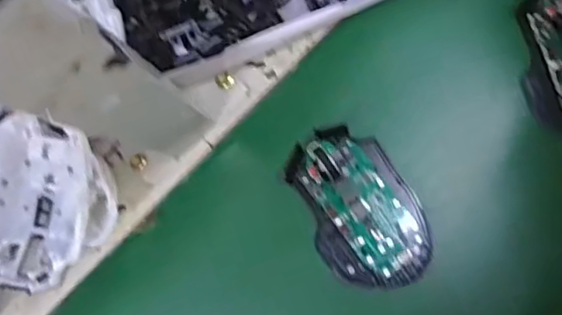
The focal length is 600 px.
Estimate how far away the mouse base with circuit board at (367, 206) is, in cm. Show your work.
Endpoints: (322, 128), (395, 288)
True span ≈ 12.0 cm
Span in pixels = √((395 - 322)² + (288 - 128)²) = 176 px
Depth = focal length · true span / span in pixels = 600 · 12.0 / 176 = 40.9 cm
